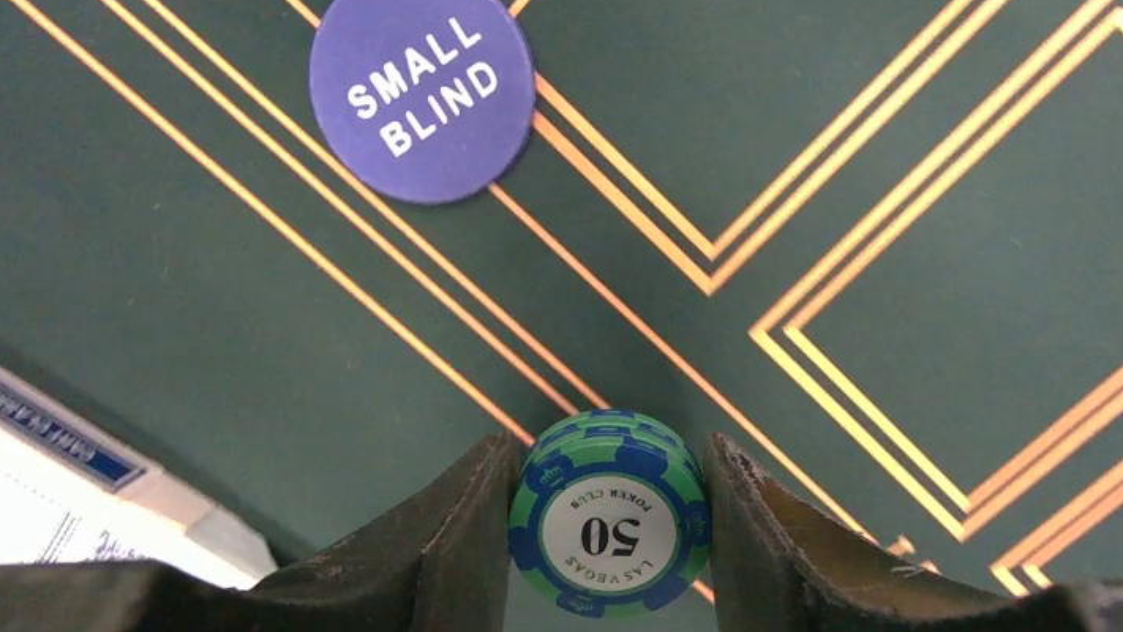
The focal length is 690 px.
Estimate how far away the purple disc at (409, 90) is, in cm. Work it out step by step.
Physical span ≈ 4.7 cm
Endpoints: (310, 90), (534, 90)
Span in pixels = 534 − 310 = 224 px
Depth = focal length × physical span ÷ span in pixels = 690 × 4.7 ÷ 224 = 14.5 cm
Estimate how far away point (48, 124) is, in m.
0.15
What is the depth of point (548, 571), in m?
0.08
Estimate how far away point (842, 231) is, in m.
0.15
